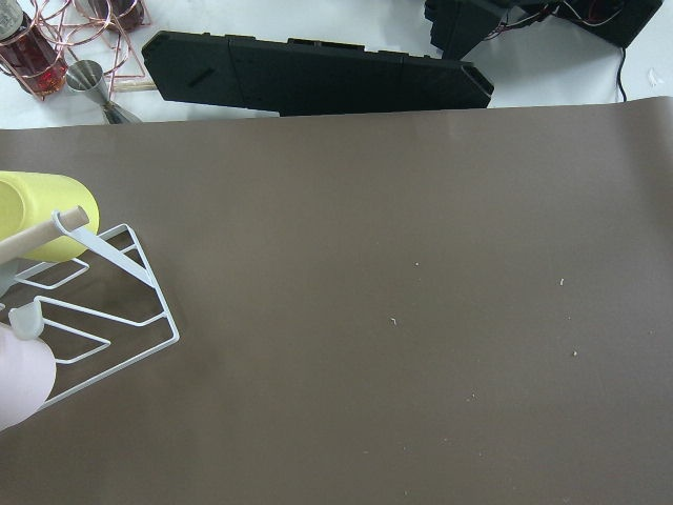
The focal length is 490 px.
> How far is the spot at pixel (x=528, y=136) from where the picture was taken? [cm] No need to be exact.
54 cm, roughly.
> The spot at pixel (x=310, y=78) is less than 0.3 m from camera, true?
nope
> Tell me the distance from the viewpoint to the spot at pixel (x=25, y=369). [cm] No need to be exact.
Looks like 35 cm.
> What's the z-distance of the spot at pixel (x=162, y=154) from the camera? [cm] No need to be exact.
Depth: 53 cm.
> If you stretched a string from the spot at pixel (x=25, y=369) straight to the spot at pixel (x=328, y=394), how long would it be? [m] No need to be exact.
Straight line: 0.25 m.
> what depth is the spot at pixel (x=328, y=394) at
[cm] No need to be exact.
It's 46 cm away.
